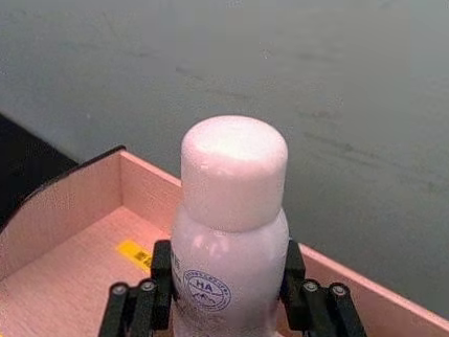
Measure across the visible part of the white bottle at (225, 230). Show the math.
Actual size ≈ 3.8 cm
Edge pixels: (173, 231), (287, 229)
Apparent size = √((287 − 173)² + (231 − 229)²) = 114 px
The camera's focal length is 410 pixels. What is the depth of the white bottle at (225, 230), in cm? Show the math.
Distance = focal length × actual size / apparent size = 410 × 3.8 / 114 = 13.7 cm
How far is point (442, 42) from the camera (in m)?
0.23
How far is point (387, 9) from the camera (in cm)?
24.6
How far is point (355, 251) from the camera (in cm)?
32.4
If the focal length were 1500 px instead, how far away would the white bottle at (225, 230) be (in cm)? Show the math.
Distance = focal length × actual size / apparent size = 1500 × 3.8 / 114 = 50.0 cm
